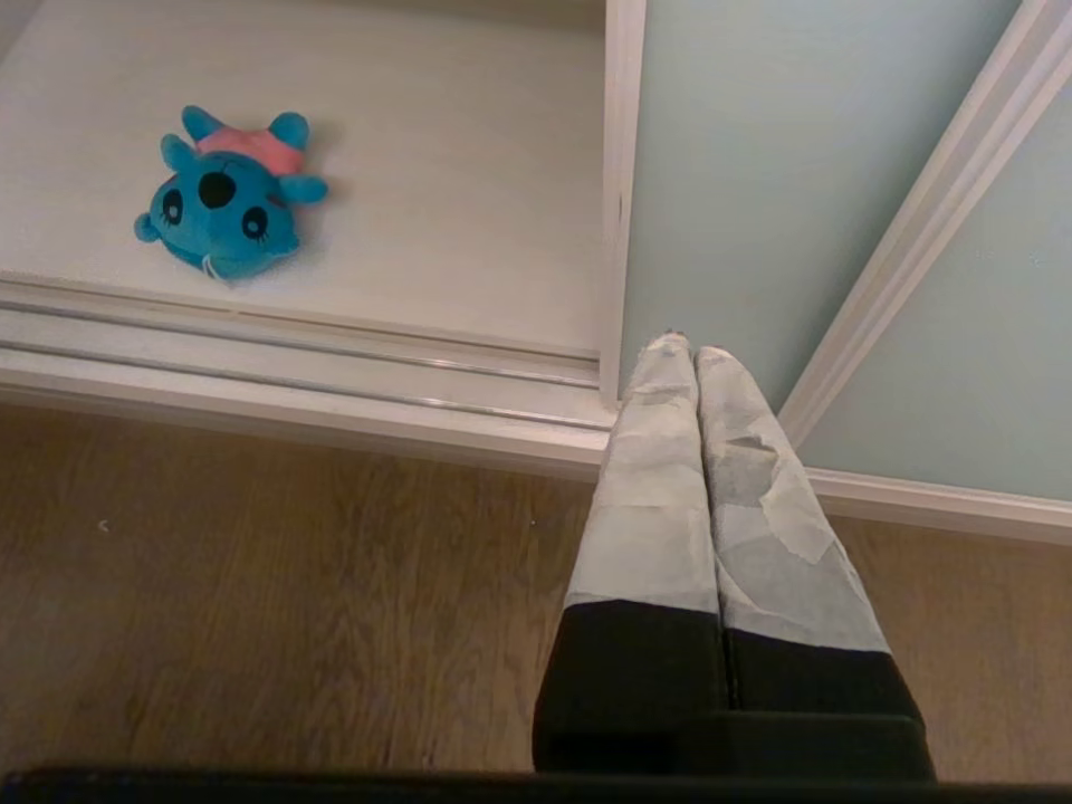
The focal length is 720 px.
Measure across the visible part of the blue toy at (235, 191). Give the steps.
Physical size ≈ 14.7 cm
Opposite edges: (208, 275), (256, 130)
Apparent size = sqrt((256 - 208)^2 + (275 - 130)^2) = 153 px
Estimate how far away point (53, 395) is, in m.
0.691
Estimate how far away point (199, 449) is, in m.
0.698
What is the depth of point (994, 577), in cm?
69.1
